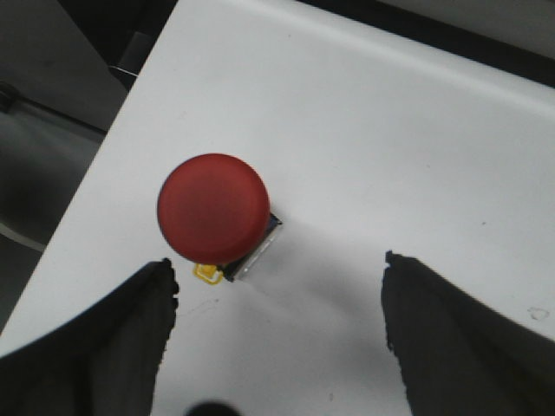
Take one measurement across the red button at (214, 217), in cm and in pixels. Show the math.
True size ≈ 3.7 cm
Edge pixels: (176, 251), (260, 178)
Size in the image = √((260 − 176)² + (251 − 178)²) = 111 px
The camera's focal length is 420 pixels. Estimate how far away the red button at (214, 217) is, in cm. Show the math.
Distance = focal length × true size ÷ size in the image = 420 × 3.7 ÷ 111 = 14.0 cm
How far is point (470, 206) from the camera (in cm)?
21.5
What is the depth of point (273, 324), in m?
0.204
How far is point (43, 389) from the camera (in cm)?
6.1
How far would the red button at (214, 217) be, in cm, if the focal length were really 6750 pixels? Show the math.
Distance = focal length × true size ÷ size in the image = 6750 × 3.7 ÷ 111 = 225.0 cm
